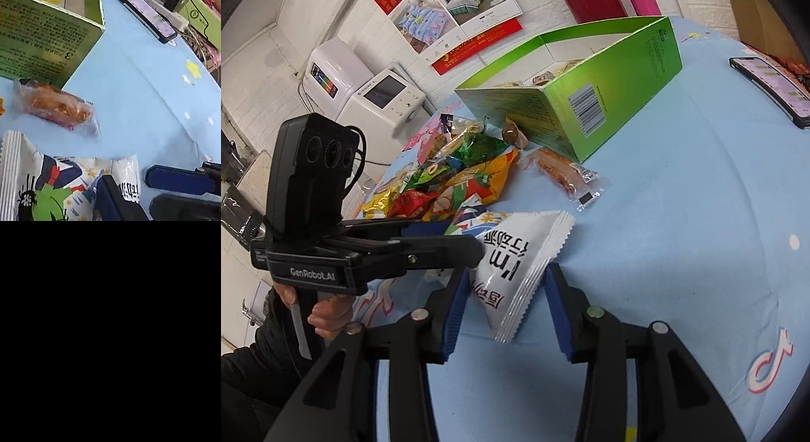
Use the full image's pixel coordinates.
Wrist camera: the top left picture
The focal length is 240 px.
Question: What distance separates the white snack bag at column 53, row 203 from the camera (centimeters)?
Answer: The white snack bag at column 53, row 203 sits about 11.0 centimeters away.

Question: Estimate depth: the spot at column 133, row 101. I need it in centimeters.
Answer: Roughly 23.7 centimeters.

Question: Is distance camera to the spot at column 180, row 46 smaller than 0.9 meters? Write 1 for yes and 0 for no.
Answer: 1

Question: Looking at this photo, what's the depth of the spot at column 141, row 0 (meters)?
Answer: Roughly 0.395 meters from the viewpoint.

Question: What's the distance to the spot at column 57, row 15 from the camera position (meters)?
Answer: Looks like 0.126 meters.

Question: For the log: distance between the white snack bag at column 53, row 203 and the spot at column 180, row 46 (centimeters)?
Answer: ~36.3 centimeters

